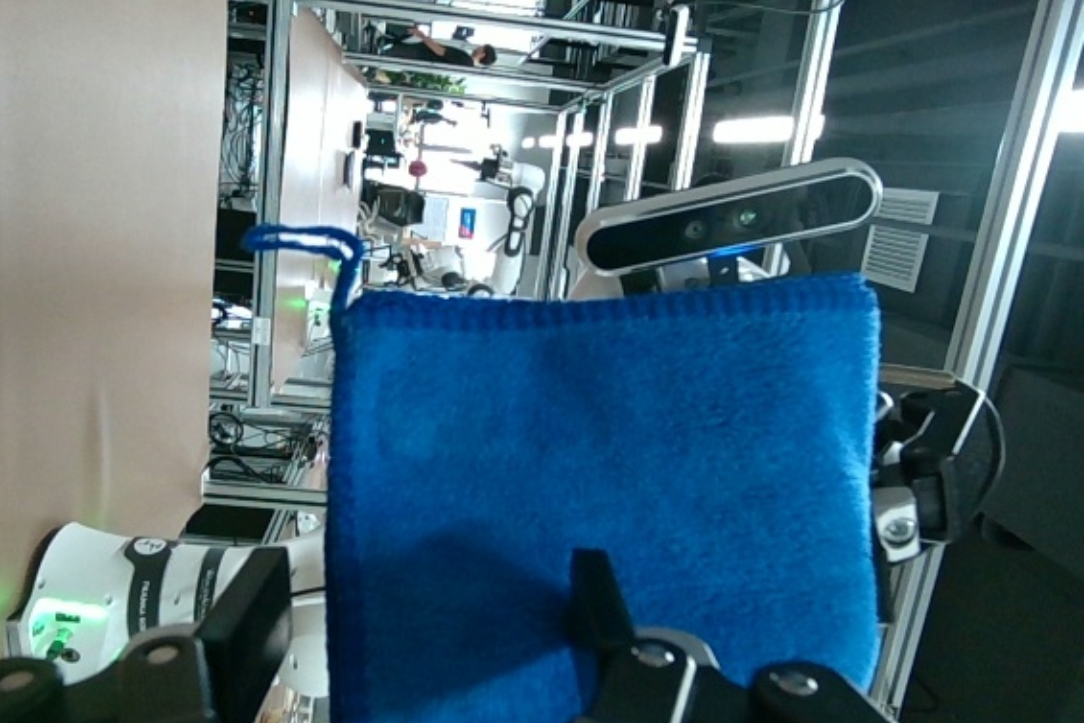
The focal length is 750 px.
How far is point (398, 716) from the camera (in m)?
0.148
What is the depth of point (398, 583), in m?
0.150
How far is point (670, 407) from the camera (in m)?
0.161
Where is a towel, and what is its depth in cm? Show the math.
Pixel: (676, 432)
Endpoints: (327, 541), (868, 522)
Span in the image = √((868 - 327)² + (541 - 522)²) = 541 px
True span ≈ 11.7 cm
Depth = focal length · true span / span in the image = 750 · 11.7 / 541 = 16.2 cm
